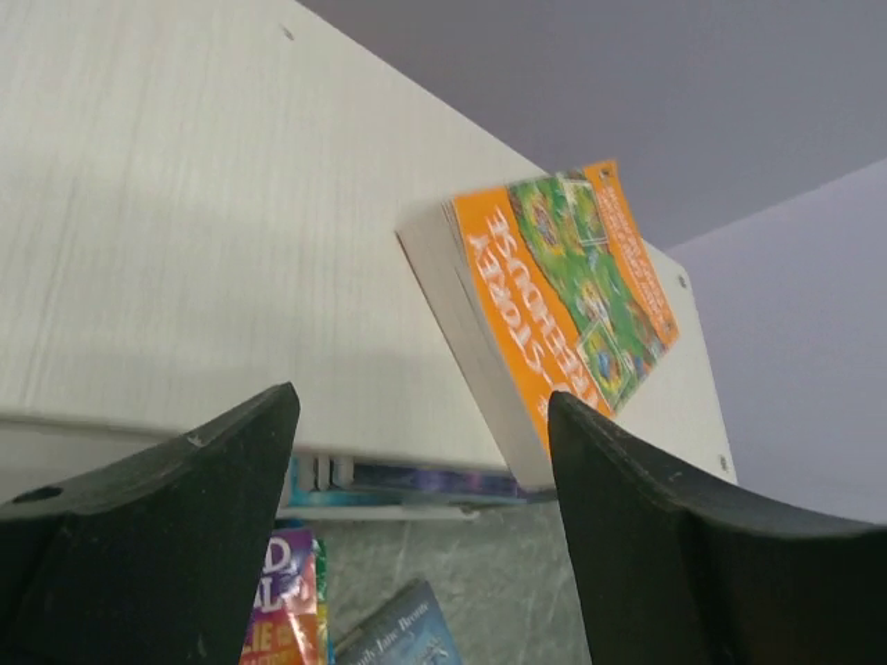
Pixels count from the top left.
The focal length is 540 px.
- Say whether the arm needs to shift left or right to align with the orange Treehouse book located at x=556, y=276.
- right
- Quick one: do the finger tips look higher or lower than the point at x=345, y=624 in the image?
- higher
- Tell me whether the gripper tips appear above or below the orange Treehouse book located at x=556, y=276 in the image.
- below
